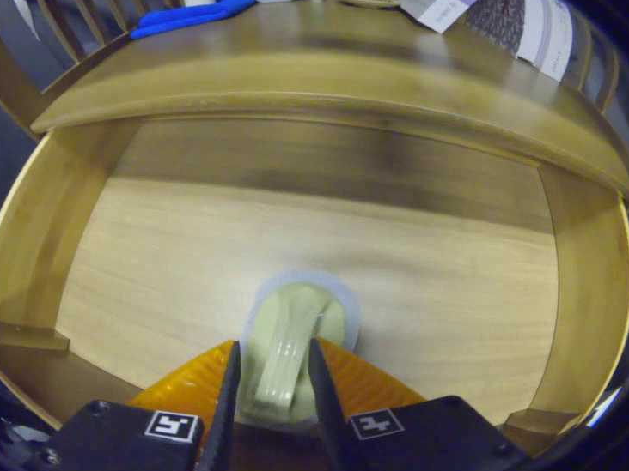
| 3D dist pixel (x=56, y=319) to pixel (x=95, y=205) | 15.1 centimeters |
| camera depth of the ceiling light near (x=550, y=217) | No ceiling light in view |
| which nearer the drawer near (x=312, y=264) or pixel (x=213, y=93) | Pixel (x=213, y=93) |
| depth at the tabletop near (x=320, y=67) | 13.3 centimeters |
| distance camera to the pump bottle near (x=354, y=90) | Can't see any pump bottle |
